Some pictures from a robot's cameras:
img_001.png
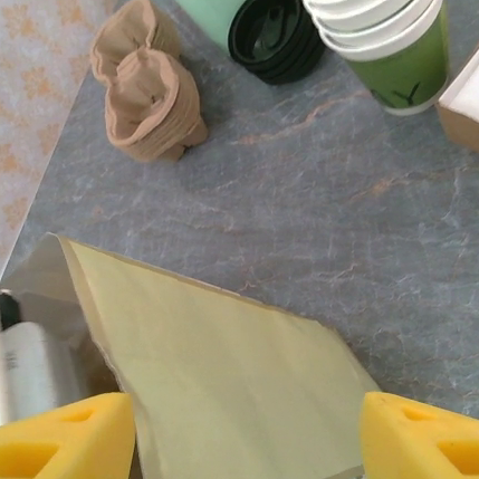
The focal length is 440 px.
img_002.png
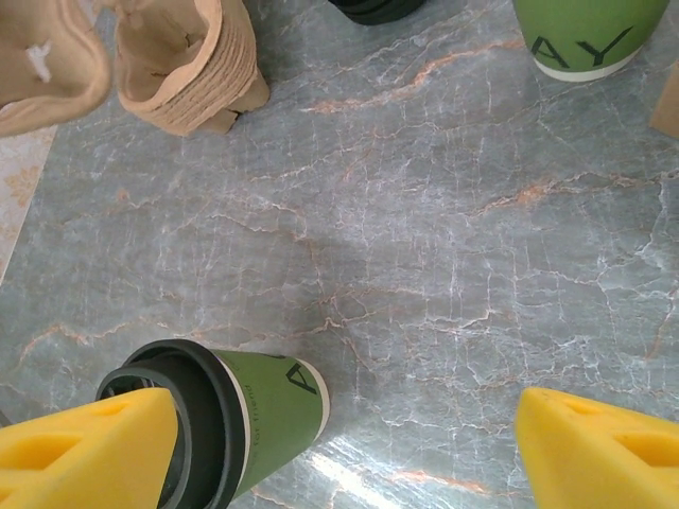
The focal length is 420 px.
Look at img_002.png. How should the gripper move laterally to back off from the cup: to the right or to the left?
Right.
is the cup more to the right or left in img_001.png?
Right.
